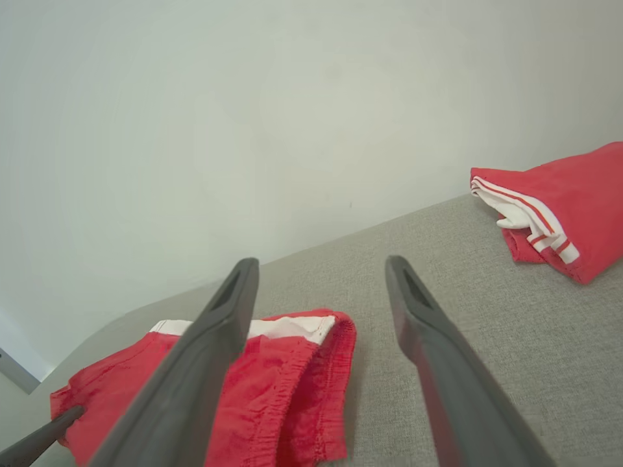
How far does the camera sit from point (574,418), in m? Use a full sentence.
The distance between the lens and point (574,418) is 0.144 m.
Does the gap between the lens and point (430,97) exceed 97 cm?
No.
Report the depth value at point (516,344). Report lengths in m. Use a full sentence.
Point (516,344) sits 0.193 m from the camera.
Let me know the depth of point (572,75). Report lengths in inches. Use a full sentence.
In this image, the depth of point (572,75) is roughly 18.7 in.
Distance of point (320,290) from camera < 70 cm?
Yes.
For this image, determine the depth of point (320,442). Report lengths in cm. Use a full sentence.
From where the picture was taken, point (320,442) is about 18.6 cm away.
